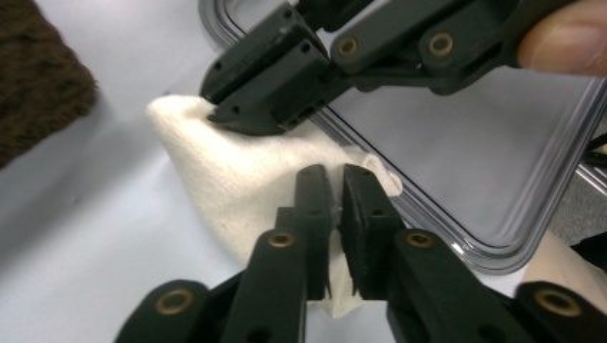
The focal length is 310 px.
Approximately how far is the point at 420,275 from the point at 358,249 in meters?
0.018

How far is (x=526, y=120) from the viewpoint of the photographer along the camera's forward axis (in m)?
0.173

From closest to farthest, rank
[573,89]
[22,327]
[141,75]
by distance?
[22,327]
[141,75]
[573,89]

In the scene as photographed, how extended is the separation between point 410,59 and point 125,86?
0.116 meters

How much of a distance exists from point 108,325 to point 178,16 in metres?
0.134

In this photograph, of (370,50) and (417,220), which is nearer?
(370,50)

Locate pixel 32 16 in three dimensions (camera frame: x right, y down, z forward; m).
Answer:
(-0.074, -0.042, 0.084)

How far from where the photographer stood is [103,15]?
0.140 meters

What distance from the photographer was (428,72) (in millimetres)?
75

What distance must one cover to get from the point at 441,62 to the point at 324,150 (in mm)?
42

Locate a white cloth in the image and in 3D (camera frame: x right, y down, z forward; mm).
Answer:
[231, 177], at (-20, 2, 86)

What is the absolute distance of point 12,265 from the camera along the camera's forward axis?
0.103m

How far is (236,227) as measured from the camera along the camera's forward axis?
94 mm

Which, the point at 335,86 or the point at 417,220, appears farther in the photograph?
the point at 417,220

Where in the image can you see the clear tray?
[464, 143]

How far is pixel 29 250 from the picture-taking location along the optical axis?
0.105 m

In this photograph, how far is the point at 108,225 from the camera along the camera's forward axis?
113 millimetres

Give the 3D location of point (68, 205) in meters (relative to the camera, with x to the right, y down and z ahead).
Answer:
(-0.086, 0.012, 0.112)

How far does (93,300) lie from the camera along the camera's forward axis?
10.5cm
